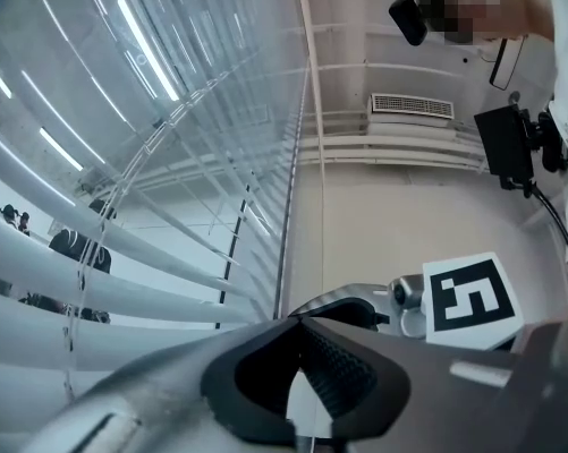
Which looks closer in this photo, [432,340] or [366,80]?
[432,340]

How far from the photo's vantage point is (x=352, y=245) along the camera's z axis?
1759 mm

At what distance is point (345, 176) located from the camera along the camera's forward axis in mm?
2226

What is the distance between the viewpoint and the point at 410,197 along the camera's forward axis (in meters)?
1.886

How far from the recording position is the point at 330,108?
200.3 cm

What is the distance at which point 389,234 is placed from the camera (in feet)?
5.671

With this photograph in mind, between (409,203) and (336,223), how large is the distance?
103.3cm

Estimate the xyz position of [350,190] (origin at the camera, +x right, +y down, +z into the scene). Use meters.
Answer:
(0.863, -0.466, 2.091)

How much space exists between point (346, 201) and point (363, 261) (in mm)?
779

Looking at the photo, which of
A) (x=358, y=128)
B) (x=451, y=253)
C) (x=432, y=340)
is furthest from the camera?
(x=358, y=128)

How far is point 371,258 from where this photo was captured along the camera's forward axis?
165.6cm

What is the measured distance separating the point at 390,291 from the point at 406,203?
227.9 cm

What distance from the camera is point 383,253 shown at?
5.424 feet

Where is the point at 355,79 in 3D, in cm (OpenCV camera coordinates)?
(84.3, -179.8, 159.7)

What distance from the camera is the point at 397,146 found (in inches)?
66.50

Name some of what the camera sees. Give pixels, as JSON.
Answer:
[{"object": "thin cord", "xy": [311, 446]}]

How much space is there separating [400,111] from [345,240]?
156.9 centimetres
